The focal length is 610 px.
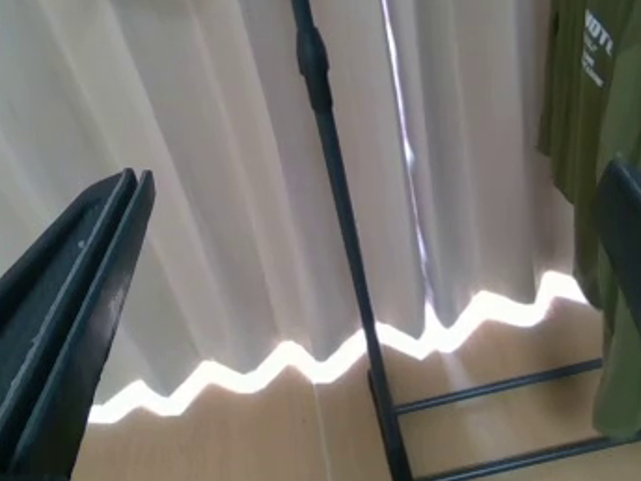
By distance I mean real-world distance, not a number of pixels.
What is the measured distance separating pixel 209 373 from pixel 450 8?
35.60 inches

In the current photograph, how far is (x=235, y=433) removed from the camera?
1.339 meters

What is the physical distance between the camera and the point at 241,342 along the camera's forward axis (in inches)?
50.78

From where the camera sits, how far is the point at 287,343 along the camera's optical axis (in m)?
1.337

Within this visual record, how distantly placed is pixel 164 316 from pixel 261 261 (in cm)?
23.1

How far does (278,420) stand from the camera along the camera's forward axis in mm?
1340

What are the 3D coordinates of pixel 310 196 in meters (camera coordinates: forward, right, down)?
(1.077, -0.018, -0.078)

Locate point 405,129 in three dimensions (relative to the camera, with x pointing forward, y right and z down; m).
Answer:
(1.020, 0.142, -0.188)

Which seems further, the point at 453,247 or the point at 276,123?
the point at 453,247

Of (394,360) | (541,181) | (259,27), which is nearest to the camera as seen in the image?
(259,27)

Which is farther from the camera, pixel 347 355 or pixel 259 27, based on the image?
pixel 347 355

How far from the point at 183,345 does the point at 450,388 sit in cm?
56.6

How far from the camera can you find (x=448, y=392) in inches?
51.03

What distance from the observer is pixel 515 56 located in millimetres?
957

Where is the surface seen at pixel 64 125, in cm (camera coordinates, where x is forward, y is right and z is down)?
(95.1, -40.2, -18.0)

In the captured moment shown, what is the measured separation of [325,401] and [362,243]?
0.394 meters

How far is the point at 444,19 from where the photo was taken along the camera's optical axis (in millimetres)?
906

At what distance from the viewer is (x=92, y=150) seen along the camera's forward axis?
985 mm

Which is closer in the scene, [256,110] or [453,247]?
[256,110]

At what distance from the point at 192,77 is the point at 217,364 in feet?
2.190

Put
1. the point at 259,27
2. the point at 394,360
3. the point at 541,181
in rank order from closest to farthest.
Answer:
the point at 259,27 < the point at 541,181 < the point at 394,360

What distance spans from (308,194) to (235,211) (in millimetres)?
133

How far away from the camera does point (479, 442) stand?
47.24 inches
